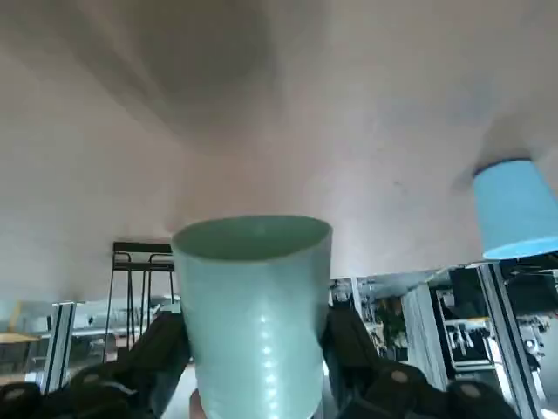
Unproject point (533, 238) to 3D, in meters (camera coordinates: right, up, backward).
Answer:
(0.214, -0.022, -0.284)

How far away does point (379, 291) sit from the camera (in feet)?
20.029

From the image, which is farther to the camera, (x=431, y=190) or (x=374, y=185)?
(x=431, y=190)

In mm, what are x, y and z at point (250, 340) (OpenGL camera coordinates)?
(-10, -41, -109)

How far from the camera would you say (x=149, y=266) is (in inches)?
22.43

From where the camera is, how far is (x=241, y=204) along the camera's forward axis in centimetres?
38.0

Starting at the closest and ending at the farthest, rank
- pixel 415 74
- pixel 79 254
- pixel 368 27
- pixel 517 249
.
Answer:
pixel 368 27
pixel 415 74
pixel 517 249
pixel 79 254

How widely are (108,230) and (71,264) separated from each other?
0.697 ft

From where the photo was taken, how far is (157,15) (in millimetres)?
158

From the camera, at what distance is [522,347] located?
0.746 meters

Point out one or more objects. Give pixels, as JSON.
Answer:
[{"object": "cup", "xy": [253, 297]}]

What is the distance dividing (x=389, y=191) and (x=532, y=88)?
0.167 metres

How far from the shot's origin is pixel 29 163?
26.9 centimetres

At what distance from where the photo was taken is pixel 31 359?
253.3 cm

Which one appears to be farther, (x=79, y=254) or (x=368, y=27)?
(x=79, y=254)

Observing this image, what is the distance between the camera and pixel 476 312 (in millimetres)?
4543

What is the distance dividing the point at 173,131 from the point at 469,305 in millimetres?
5270

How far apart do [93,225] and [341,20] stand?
0.370 metres
